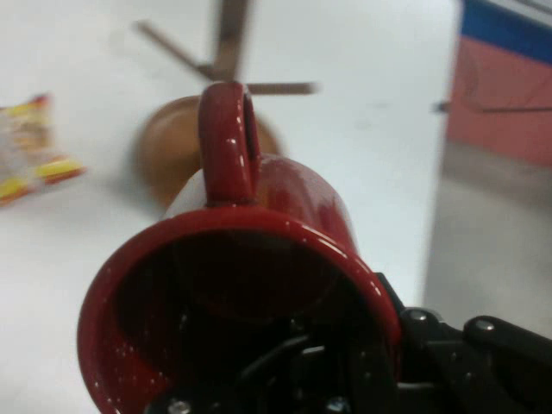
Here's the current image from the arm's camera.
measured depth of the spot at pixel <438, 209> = 124.2 cm
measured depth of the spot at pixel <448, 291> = 116.3 cm
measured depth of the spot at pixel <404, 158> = 57.7 cm
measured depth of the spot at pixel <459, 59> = 111.5 cm
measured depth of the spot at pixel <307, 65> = 60.3 cm
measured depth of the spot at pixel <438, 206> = 124.4 cm
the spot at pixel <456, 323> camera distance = 113.0 cm
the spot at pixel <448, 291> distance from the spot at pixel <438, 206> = 20.6 cm
